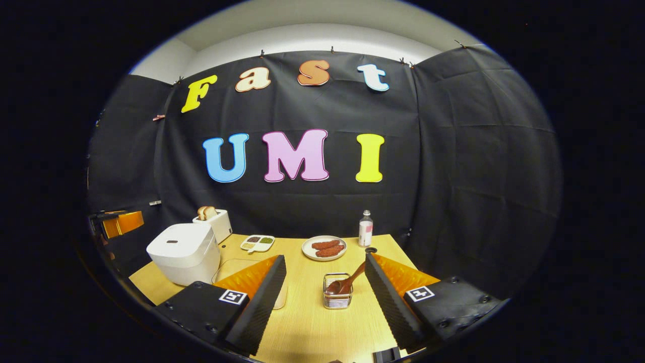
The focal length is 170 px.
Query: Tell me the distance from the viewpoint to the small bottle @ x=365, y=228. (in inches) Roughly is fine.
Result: 26 in
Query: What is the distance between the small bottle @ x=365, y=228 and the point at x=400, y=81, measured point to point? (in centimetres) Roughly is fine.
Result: 113 cm
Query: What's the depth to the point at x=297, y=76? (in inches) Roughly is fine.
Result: 30 in
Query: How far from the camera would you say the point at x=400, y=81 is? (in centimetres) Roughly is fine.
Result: 81 cm
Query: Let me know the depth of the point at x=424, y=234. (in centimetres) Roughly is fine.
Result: 83 cm
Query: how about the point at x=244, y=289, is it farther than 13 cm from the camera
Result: no
